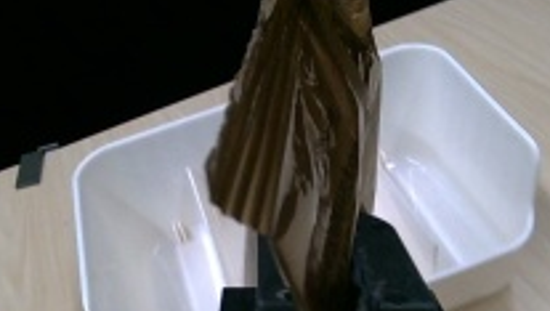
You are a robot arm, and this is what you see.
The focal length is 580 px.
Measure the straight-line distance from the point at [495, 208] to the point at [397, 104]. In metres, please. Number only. 0.096
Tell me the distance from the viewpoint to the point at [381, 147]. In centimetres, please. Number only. 41.6
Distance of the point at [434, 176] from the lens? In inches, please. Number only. 15.8
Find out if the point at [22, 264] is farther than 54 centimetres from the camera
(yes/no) No
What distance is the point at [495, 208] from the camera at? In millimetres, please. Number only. 345
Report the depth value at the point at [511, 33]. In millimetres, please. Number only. 526
